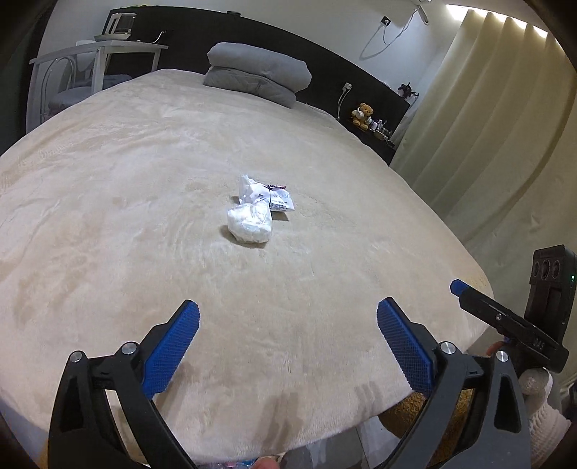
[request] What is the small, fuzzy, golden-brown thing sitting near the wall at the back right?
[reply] A teddy bear
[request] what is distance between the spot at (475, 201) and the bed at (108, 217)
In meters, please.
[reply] 1.699
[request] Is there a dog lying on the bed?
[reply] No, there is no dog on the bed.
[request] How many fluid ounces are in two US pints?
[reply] Two US pints hold 32 US fluid ounces.
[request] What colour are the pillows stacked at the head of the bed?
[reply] Grey
